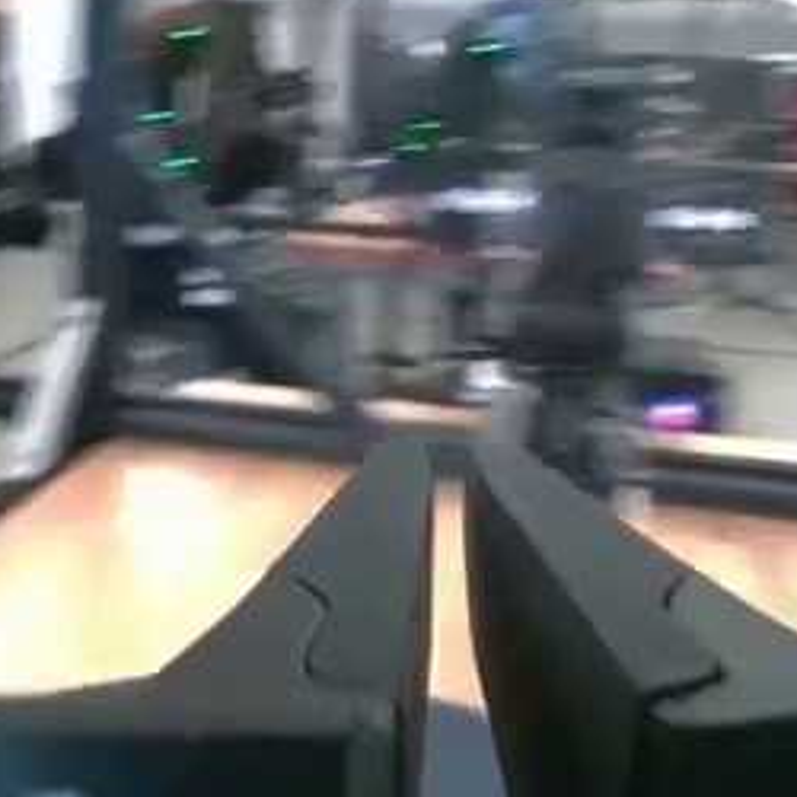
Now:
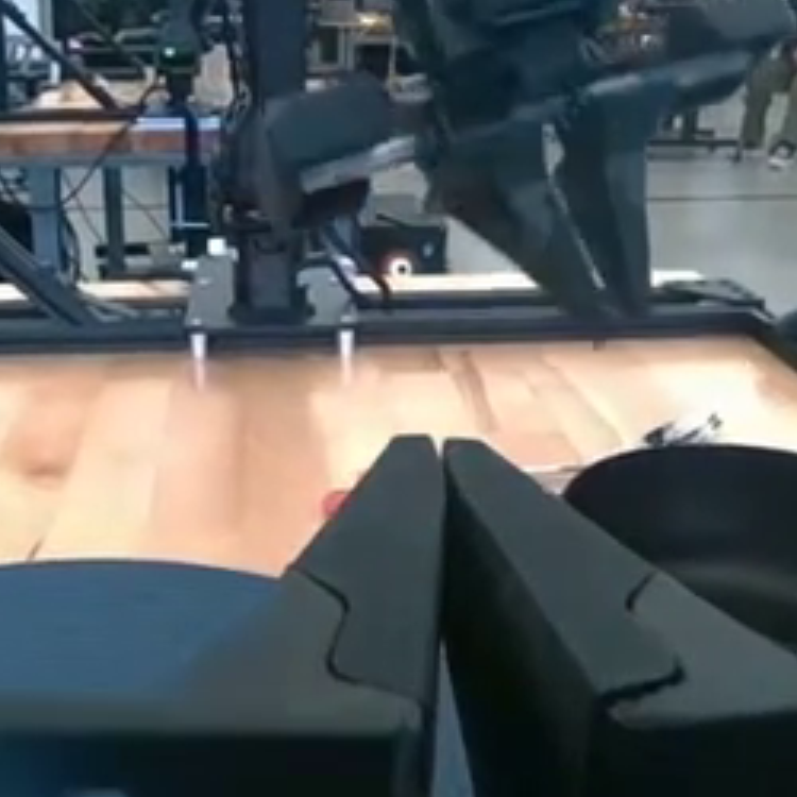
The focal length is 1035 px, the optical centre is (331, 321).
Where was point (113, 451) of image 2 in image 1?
hidden
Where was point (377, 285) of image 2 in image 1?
[663, 442]
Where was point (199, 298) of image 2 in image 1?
[483, 431]
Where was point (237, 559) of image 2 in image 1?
hidden
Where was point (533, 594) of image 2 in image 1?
on the gripper
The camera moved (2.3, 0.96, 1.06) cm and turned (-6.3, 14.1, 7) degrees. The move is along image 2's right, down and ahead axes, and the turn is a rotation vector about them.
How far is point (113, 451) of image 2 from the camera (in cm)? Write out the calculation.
Match in image 1: hidden, so can't triangulate
Depth ≈ 54.5 cm
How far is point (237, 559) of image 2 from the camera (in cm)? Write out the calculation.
Match in image 1: hidden, so can't triangulate
Depth ≈ 44.6 cm
